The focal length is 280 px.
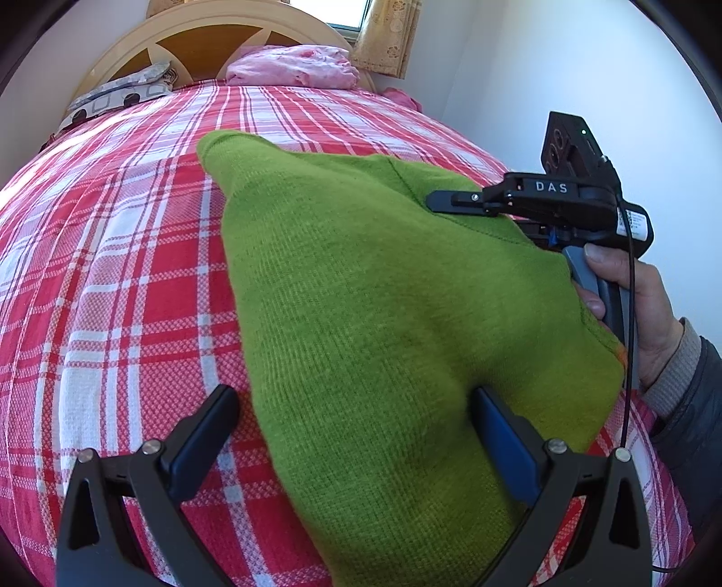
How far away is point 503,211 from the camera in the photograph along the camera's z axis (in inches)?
6.21

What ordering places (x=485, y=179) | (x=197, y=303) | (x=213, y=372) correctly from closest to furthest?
(x=213, y=372), (x=197, y=303), (x=485, y=179)

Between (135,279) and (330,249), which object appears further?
(135,279)

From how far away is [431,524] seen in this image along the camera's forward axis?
2.61 inches

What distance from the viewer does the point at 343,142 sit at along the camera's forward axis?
1.020 feet

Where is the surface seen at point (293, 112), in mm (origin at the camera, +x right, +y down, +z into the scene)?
(-114, -376, 427)

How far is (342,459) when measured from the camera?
0.238 feet

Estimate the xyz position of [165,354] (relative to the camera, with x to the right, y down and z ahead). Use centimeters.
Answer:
(-9.1, 2.3, 11.1)

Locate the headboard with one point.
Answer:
(203, 45)

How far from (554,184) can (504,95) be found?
5.737 ft

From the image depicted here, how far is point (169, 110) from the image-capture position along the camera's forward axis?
451 millimetres

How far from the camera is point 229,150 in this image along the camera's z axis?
0.505 ft

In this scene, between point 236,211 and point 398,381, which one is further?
point 236,211

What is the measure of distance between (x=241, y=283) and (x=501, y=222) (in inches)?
6.68

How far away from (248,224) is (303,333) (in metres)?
0.061

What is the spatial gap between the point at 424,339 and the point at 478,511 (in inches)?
2.79

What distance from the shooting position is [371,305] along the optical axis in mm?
92

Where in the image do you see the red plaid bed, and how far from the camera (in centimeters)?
[135,270], 13.6 centimeters

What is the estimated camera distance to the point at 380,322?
9.0 centimetres
